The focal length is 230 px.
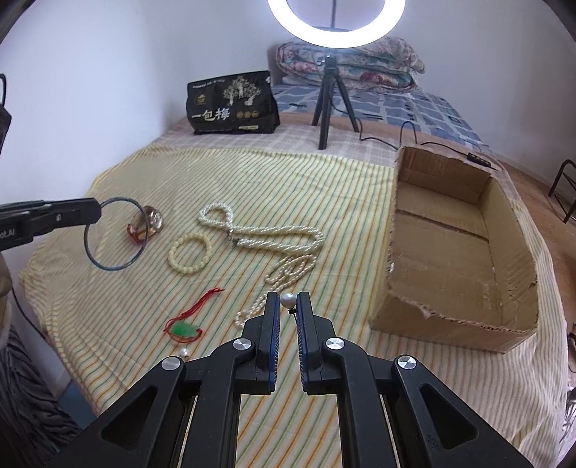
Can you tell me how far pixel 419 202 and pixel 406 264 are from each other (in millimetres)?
119

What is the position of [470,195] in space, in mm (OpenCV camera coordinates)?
(286, -63, 280)

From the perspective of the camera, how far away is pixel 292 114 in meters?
0.594

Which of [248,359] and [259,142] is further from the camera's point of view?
[259,142]

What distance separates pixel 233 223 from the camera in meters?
0.290

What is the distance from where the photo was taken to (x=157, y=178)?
1.280 feet

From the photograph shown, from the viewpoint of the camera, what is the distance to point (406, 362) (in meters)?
0.063

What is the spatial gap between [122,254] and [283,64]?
115.1cm

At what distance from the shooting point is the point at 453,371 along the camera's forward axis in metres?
0.140

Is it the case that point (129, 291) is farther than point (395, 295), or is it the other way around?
point (129, 291)

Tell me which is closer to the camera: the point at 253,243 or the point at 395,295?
the point at 395,295

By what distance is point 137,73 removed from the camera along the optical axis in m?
0.415

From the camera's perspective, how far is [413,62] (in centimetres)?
73.3

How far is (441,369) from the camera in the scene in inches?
5.70

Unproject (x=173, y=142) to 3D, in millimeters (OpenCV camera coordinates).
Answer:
(-304, -246, 531)

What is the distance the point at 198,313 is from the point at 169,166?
343mm

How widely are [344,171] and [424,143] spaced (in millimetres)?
274
